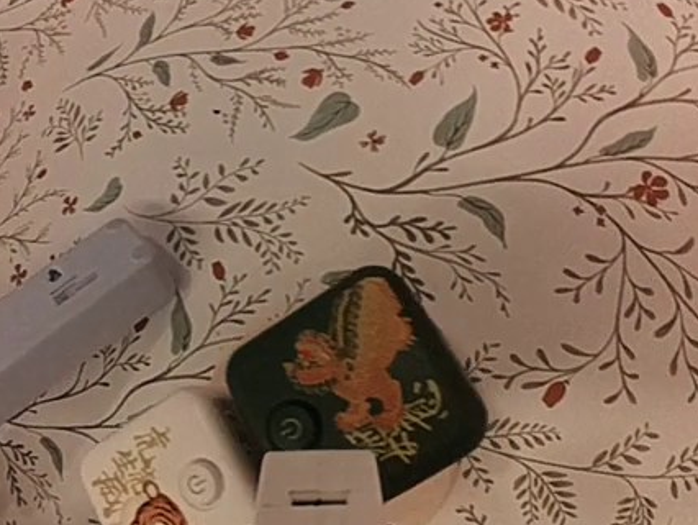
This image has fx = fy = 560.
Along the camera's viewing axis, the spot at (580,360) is 0.206 metres out.
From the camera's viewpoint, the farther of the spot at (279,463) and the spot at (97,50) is the spot at (97,50).
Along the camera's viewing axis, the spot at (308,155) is 0.258 metres out.
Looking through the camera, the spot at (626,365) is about 0.200 metres away.
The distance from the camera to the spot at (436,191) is 0.238 metres.
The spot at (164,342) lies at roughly 0.257 metres from the camera.
